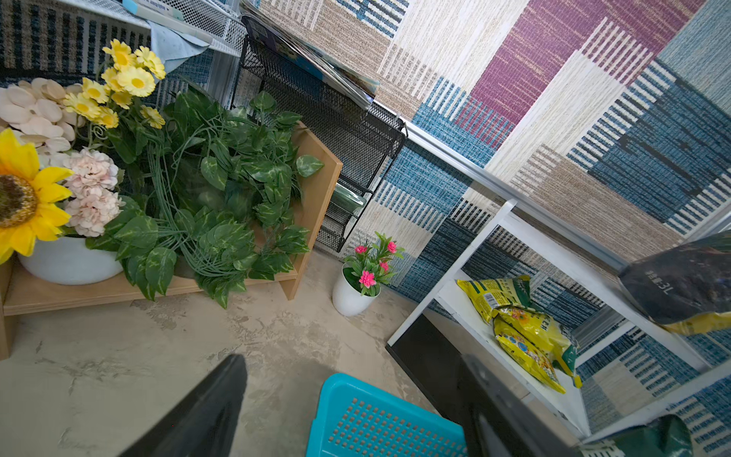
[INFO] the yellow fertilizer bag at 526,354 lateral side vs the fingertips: right
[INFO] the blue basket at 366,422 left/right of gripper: right
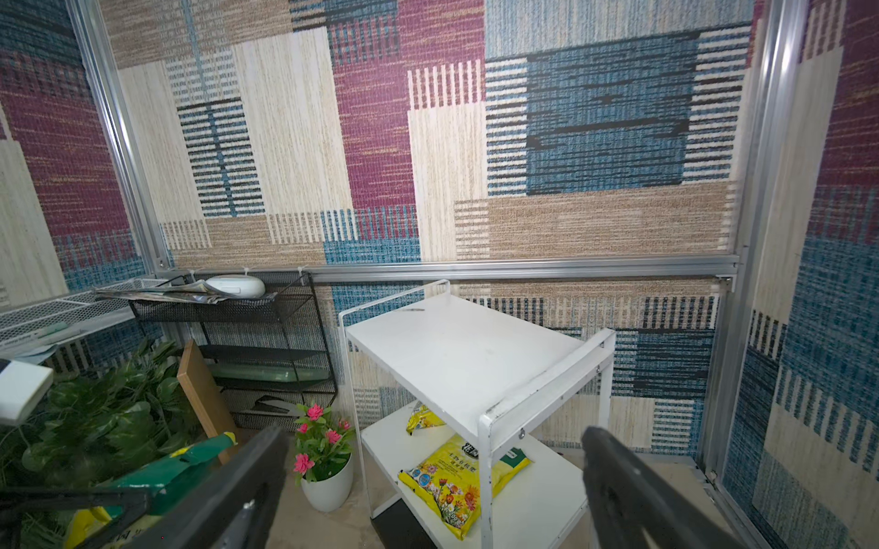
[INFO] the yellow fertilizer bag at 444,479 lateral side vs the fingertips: right
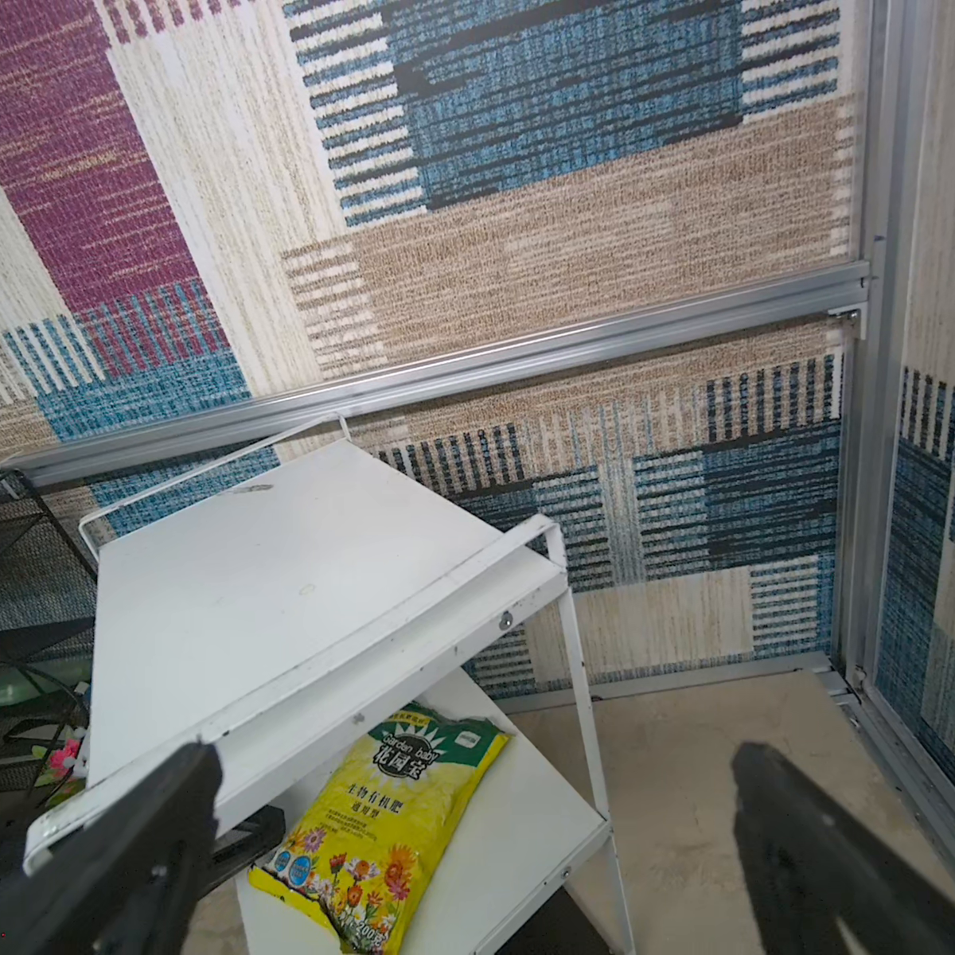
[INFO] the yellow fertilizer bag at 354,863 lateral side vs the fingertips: left
